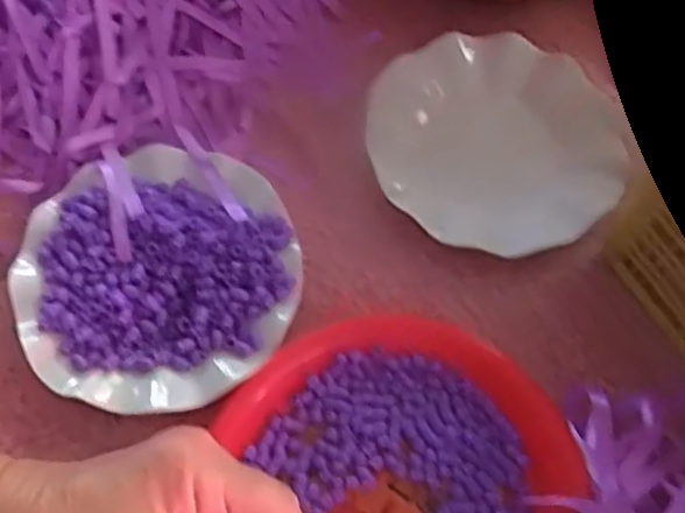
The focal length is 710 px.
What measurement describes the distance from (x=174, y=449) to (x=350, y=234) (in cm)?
26.7

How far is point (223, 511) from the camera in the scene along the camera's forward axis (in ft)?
0.913

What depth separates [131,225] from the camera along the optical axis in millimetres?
473

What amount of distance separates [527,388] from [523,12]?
1.106 ft

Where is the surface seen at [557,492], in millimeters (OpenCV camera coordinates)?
(128, 141, 423)

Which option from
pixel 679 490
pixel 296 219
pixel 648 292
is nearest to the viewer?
pixel 679 490

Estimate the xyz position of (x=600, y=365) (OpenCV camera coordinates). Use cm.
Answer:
(17.3, 7.3, 47.6)

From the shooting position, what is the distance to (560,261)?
495mm

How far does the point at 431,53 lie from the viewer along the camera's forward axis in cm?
56.3

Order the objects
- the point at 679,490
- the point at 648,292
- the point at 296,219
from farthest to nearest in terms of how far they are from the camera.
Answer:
the point at 296,219 > the point at 648,292 > the point at 679,490

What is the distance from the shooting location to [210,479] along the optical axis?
0.278 metres

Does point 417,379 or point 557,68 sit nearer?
point 417,379

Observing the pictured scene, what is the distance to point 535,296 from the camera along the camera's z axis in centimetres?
49.1

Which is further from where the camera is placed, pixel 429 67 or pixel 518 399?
pixel 429 67

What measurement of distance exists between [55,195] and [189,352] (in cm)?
15.1

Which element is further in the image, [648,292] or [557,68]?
[557,68]

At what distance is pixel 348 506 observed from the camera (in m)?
0.433

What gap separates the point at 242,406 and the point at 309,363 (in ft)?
0.168

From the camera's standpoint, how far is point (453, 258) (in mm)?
503

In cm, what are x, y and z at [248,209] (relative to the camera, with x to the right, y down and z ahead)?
(-6.5, -3.2, 48.9)

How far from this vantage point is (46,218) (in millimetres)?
483

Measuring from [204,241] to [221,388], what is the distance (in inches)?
3.83

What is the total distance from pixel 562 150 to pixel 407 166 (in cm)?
12.3
